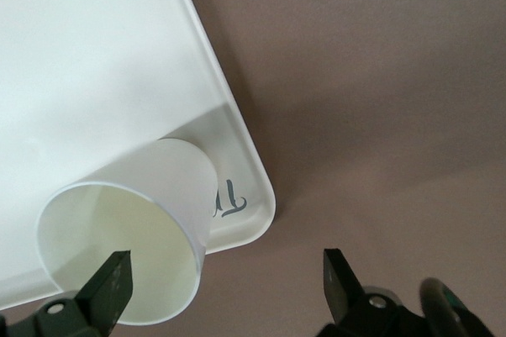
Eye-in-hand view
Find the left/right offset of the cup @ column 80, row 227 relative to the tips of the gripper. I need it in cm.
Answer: left by 7.4
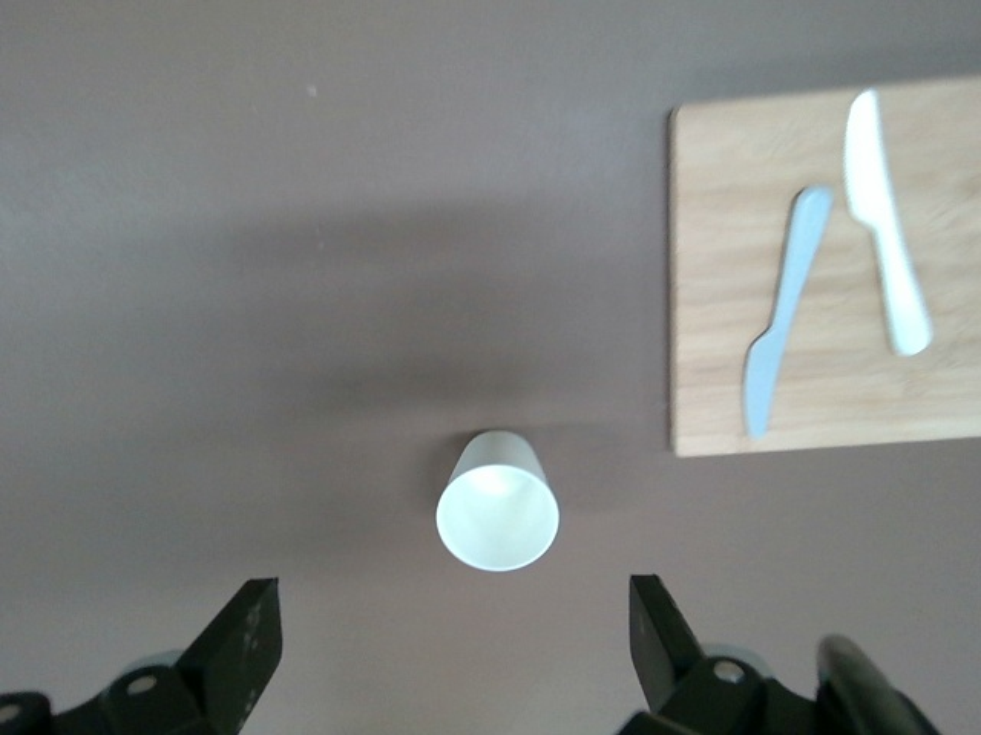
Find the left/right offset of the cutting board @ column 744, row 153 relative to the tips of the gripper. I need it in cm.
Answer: right by 17.0
